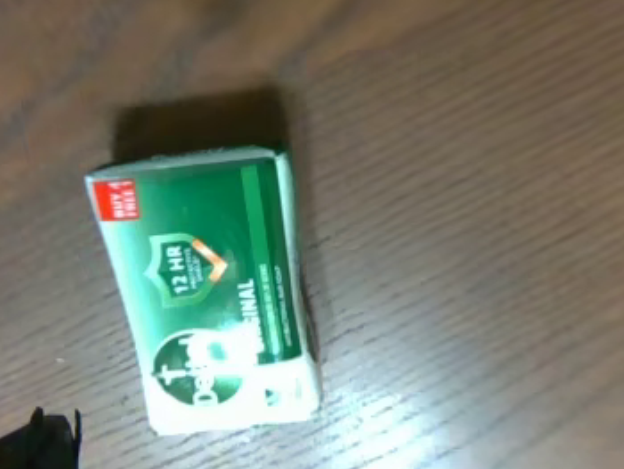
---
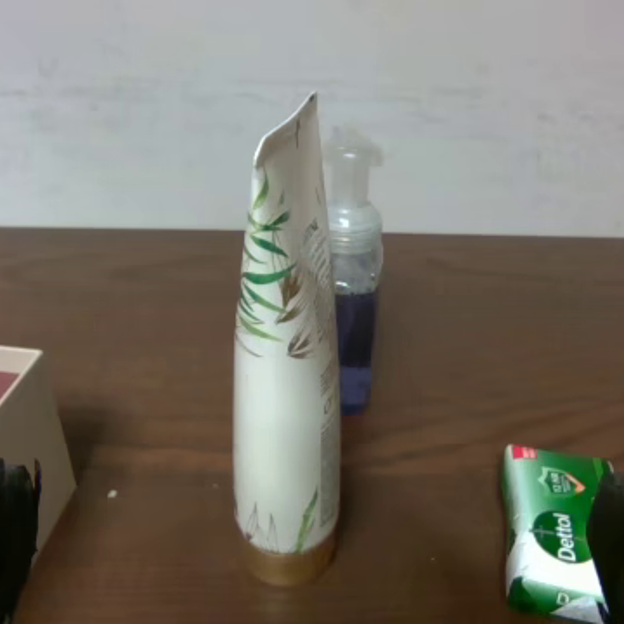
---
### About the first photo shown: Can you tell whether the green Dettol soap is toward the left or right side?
left

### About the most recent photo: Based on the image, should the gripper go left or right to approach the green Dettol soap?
right

